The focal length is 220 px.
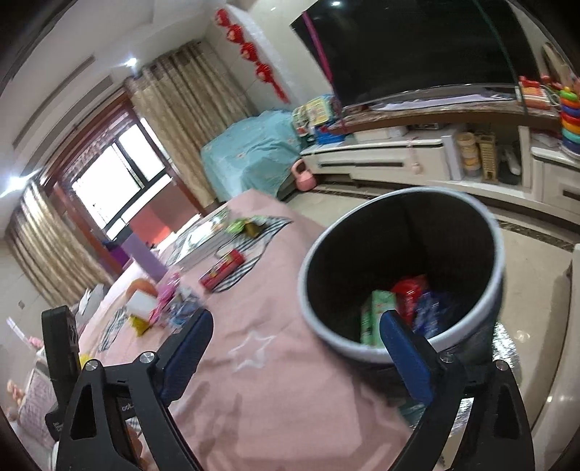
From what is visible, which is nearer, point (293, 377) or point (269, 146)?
point (293, 377)

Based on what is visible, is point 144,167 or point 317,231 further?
point 144,167

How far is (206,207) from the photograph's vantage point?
95.16 inches

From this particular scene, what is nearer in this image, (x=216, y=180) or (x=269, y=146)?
(x=269, y=146)

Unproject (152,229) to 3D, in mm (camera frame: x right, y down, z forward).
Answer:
(-2521, -350, 3369)

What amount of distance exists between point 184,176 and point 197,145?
384 mm

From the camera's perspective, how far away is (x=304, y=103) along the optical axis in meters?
1.577

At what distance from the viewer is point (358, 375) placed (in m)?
0.151

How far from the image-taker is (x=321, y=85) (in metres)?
1.369

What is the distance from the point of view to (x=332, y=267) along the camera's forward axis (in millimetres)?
265

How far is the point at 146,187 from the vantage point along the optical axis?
10.468 feet

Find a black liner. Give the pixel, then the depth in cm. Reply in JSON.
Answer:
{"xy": [464, 266], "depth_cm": 21.2}

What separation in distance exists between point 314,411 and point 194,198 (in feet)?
8.763

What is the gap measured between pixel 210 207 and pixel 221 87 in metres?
1.489

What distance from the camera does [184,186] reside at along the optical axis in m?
2.349

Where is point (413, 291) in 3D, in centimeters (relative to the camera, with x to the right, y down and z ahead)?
(16.3, 5.9, 27.3)

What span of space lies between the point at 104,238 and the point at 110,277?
1.344m

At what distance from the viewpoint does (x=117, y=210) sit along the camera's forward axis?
3.006 metres
